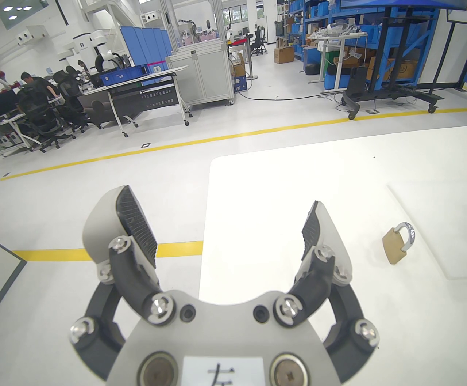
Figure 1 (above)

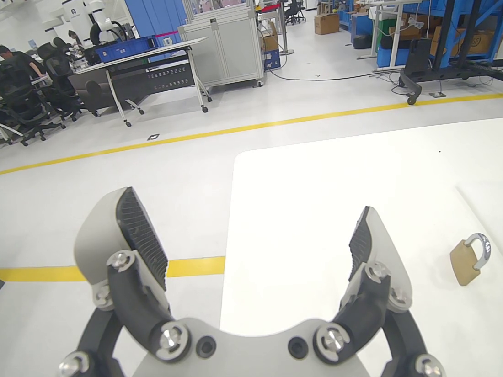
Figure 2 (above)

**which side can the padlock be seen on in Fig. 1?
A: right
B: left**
A

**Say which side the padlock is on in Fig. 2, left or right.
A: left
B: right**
B

